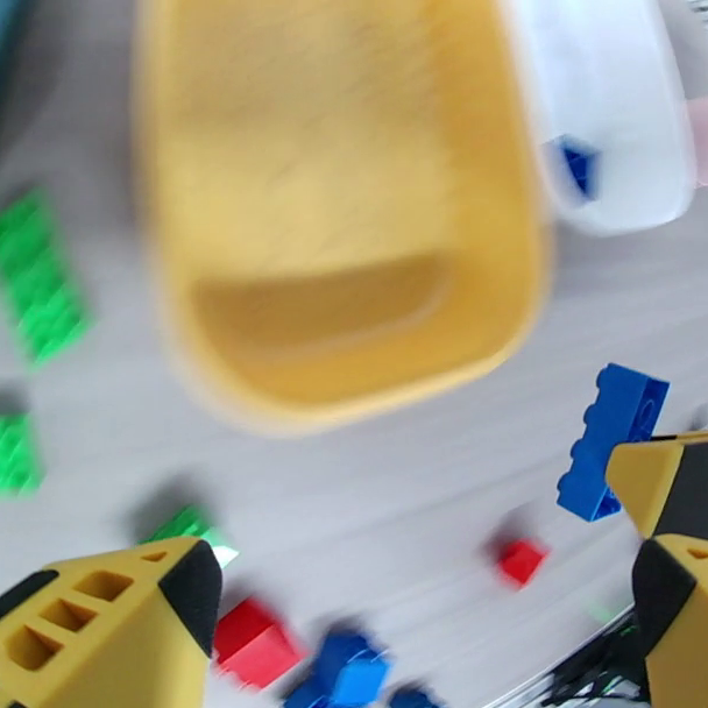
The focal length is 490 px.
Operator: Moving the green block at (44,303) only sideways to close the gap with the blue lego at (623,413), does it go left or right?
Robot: right
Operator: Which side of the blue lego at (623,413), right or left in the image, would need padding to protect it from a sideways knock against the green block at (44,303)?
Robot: left
